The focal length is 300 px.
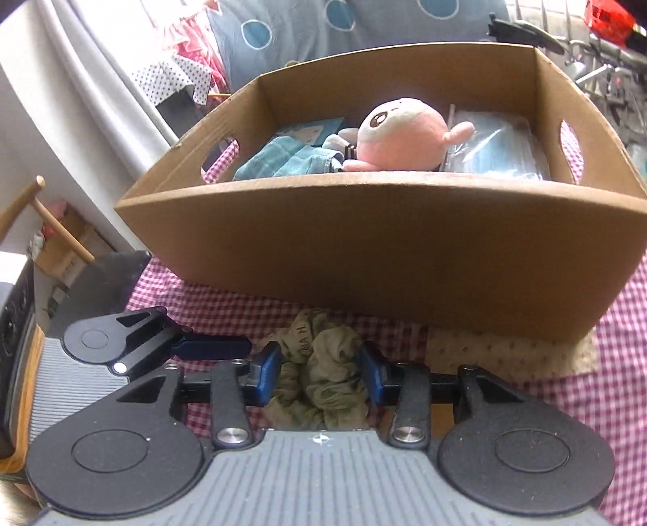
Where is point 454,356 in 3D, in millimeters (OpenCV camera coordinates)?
(83, 50, 176)

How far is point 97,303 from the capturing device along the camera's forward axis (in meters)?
0.46

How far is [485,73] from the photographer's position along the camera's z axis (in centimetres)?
24.0

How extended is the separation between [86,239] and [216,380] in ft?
4.61

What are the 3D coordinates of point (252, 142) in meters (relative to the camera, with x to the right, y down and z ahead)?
(-0.095, -0.180, 0.369)

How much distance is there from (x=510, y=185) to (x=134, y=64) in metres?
1.63

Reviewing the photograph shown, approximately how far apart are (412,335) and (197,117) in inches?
63.09

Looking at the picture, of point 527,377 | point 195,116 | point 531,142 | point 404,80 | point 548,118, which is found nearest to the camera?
point 527,377

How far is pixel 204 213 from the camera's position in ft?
0.57

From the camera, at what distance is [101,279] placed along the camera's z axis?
0.52 metres

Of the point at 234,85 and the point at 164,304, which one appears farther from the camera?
the point at 234,85

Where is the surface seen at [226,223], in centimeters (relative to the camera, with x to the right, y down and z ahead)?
(-5.8, -3.2, 17.3)

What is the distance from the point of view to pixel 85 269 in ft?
1.97

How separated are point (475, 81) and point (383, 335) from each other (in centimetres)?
29.1

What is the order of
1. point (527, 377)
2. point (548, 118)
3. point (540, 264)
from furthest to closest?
point (548, 118)
point (527, 377)
point (540, 264)

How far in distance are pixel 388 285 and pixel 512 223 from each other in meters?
0.08

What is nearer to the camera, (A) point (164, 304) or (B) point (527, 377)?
(B) point (527, 377)

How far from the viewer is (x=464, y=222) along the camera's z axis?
0.11 meters

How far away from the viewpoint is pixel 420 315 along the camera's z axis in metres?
0.18

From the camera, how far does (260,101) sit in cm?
36.3

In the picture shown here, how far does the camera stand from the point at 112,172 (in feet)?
3.01

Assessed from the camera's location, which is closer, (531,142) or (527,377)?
(527,377)

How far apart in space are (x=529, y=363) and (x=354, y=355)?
4.71 inches
